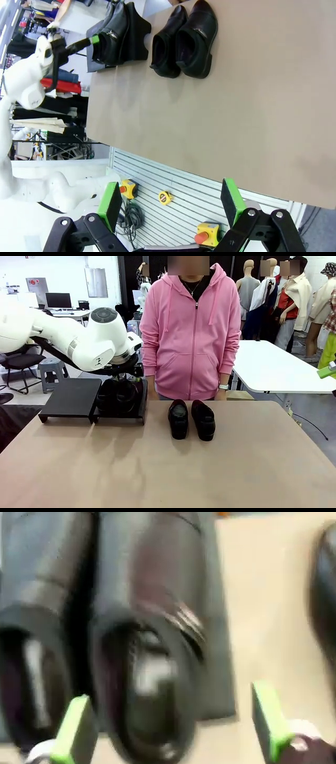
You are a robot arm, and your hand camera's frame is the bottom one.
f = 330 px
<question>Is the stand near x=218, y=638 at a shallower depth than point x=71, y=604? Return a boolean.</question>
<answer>False</answer>
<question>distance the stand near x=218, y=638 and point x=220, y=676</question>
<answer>35 mm.</answer>
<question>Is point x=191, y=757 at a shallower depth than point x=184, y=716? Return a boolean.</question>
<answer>False</answer>
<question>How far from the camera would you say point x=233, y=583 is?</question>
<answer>374 mm.</answer>
